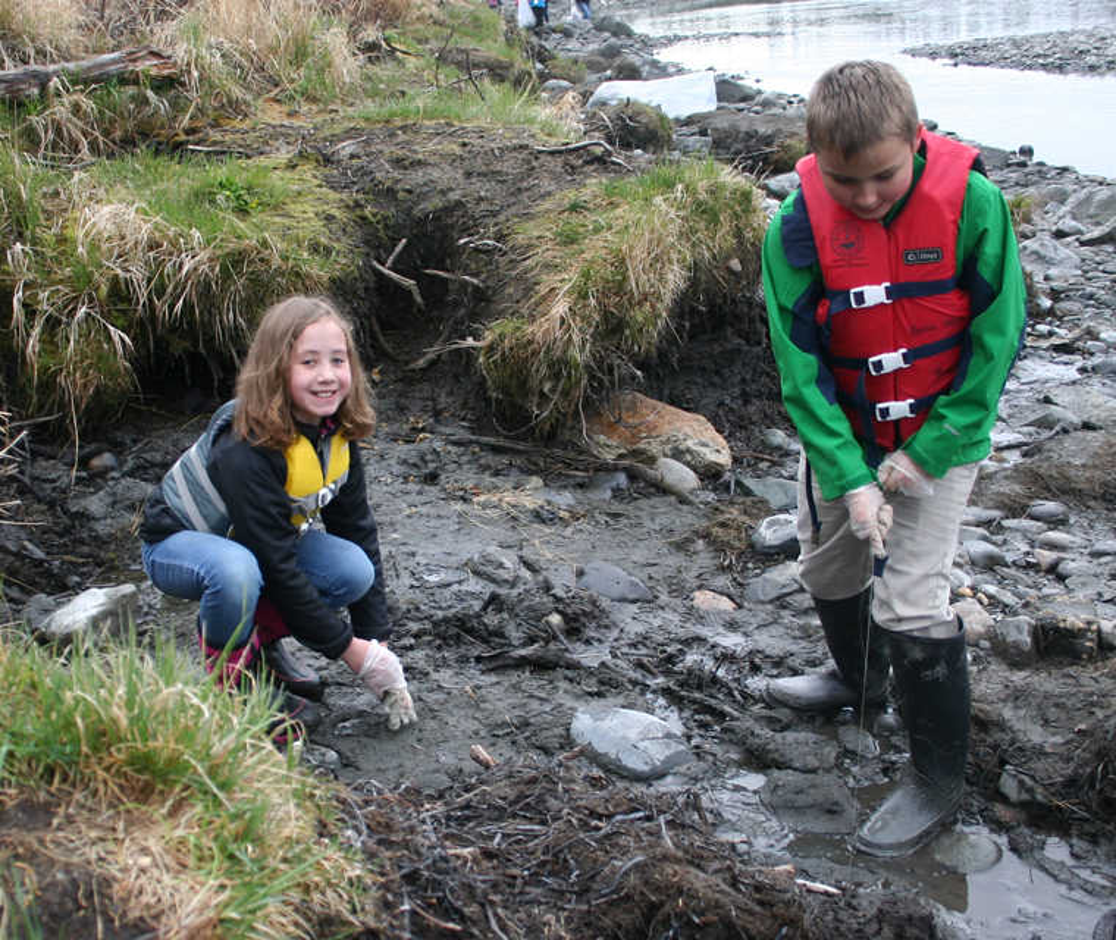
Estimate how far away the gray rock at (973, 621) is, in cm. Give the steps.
Edges: (966, 598), (985, 641)
Real size ≈ 18.6 cm
Apparent size = √((985 − 966)² + (641 − 598)²) = 47 px
Focal length ≈ 1140 px
Distance = focal length × real size ÷ apparent size = 1140 × 18.6 ÷ 47 = 451.1 cm
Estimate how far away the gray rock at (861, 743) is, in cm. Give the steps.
Edges: (837, 732), (880, 750)
Real size ≈ 16.0 cm
Apparent size = √((880 − 837)² + (750 − 732)²) = 47 px
Distance = focal length × real size ÷ apparent size = 1140 × 16.0 ÷ 47 = 388.1 cm
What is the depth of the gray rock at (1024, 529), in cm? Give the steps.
Edges: (1001, 521), (1045, 532)
Real size ≈ 22.3 cm
Apparent size = √((1045 − 1001)² + (532 − 521)²) = 45 px
Distance = focal length × real size ÷ apparent size = 1140 × 22.3 ÷ 45 = 564.9 cm
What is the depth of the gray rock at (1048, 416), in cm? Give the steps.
Edges: (1025, 421), (1080, 427)
Real size ≈ 32.1 cm
Apparent size = √((1080 − 1025)² + (427 − 421)²) = 55 px
Distance = focal length × real size ÷ apparent size = 1140 × 32.1 ÷ 55 = 665.3 cm
